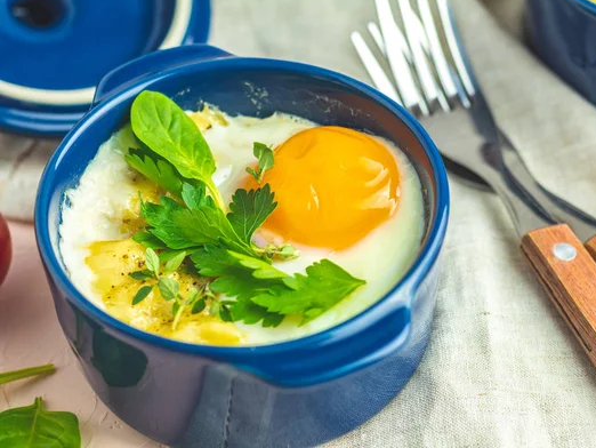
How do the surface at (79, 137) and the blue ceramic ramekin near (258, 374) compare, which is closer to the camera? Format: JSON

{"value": "blue ceramic ramekin near (258, 374)"}

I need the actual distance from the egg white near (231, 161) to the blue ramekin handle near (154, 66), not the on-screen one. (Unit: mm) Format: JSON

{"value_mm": 35}

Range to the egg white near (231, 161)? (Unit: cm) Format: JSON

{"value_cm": 36.9}

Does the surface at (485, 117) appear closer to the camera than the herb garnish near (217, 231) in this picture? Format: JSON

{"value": false}

